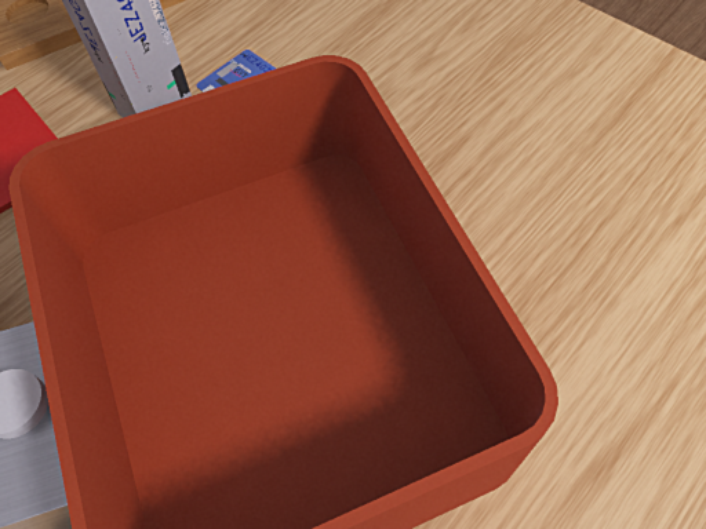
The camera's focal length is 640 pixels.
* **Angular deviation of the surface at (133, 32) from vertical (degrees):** 0°
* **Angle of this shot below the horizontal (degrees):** 60°
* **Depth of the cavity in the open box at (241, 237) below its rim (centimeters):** 8.4 cm
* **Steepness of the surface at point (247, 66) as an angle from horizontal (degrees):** 0°
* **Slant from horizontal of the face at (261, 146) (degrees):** 90°
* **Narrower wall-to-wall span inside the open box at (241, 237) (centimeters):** 19.1 cm
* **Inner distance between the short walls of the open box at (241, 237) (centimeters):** 23.5 cm
